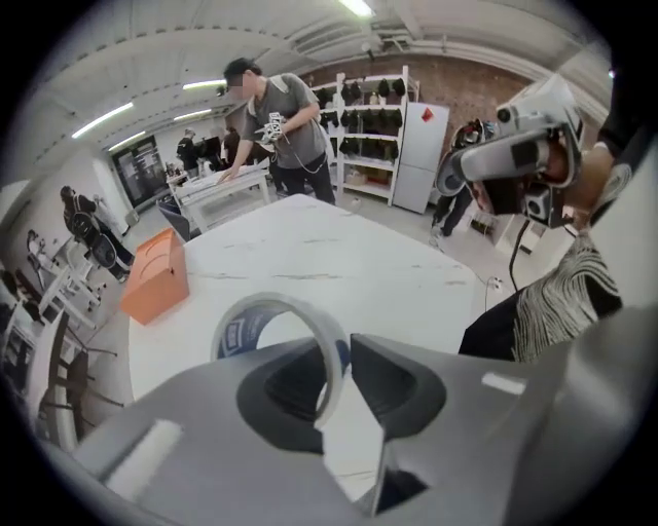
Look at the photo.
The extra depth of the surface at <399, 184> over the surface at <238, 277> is 1.72 metres.
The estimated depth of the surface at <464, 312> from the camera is 0.23 metres.
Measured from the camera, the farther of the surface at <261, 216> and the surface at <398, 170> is the surface at <398, 170>.
